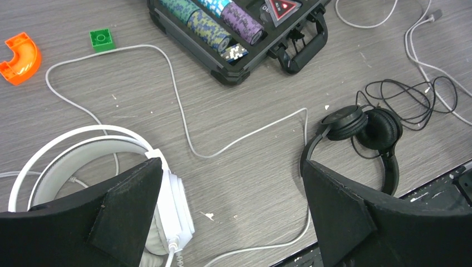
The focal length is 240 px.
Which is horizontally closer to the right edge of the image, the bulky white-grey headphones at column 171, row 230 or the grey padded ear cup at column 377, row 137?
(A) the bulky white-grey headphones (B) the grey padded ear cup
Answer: (B) the grey padded ear cup
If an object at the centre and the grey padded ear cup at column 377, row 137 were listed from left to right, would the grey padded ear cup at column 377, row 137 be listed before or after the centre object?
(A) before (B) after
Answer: (B) after
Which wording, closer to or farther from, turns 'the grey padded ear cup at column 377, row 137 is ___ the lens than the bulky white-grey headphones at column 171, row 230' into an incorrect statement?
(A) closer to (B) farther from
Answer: (A) closer to
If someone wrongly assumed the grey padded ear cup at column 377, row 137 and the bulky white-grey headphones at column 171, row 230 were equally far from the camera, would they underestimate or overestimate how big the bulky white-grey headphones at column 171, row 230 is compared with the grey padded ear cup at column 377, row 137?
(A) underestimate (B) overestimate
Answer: (B) overestimate
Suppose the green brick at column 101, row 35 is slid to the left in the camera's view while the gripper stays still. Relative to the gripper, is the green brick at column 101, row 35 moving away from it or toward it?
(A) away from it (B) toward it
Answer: (A) away from it
